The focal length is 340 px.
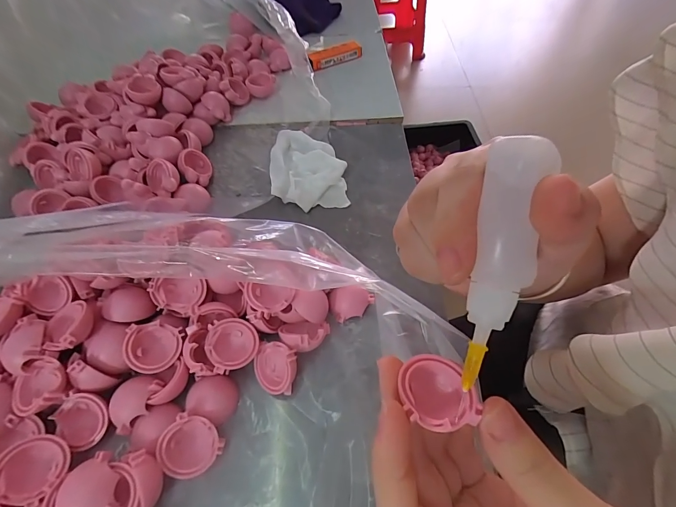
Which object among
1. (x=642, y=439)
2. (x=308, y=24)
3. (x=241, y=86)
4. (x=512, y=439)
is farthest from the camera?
(x=308, y=24)

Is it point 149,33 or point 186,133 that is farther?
point 149,33

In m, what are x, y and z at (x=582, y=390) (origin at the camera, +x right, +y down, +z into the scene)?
(0.147, 0.082, 0.204)

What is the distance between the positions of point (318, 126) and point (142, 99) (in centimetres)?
16.3

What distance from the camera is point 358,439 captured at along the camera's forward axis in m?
0.189

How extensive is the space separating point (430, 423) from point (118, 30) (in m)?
0.573

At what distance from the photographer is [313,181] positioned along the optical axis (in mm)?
286

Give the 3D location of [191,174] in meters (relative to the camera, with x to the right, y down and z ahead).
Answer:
(-0.123, -0.067, 0.286)

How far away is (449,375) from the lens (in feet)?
0.459

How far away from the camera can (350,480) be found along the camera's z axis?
6.98 inches

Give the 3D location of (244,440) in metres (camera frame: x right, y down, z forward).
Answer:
(-0.053, 0.106, 0.192)

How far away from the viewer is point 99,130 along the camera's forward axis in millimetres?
307

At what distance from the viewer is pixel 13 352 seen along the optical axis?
18.7 cm

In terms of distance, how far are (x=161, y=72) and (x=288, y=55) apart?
0.138m

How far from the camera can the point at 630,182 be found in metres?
0.253

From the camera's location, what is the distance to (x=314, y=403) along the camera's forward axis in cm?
20.1

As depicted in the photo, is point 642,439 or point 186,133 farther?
point 186,133

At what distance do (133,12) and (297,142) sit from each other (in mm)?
332

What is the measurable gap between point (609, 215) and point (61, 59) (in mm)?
556

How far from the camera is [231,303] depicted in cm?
22.2

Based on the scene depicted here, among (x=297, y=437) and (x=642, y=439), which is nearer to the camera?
(x=297, y=437)

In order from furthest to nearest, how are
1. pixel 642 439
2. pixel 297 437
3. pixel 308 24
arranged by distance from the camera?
1. pixel 308 24
2. pixel 642 439
3. pixel 297 437

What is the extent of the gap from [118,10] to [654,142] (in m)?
0.586
